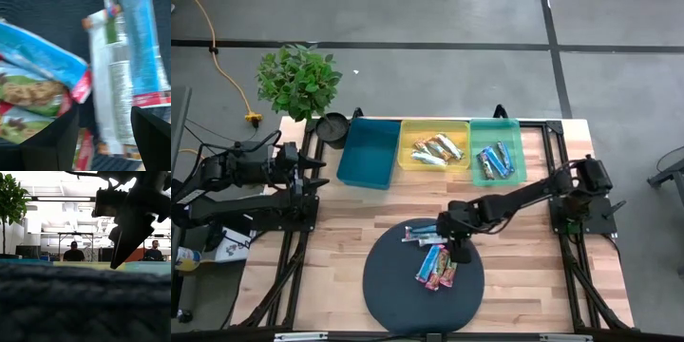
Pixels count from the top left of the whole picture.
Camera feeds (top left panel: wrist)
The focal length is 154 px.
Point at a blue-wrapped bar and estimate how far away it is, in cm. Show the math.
Pixel: (31, 50)
Edges: (29, 69), (45, 39)
Span in pixels = sqrt((45 - 29)**2 + (69 - 39)**2) = 34 px
Real span ~ 3.1 cm
Distance = focal length * real span / span in pixels = 154 * 3.1 / 34 = 14.0 cm
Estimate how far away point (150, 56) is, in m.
0.131
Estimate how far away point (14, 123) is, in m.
0.137
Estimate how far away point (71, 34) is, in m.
0.160
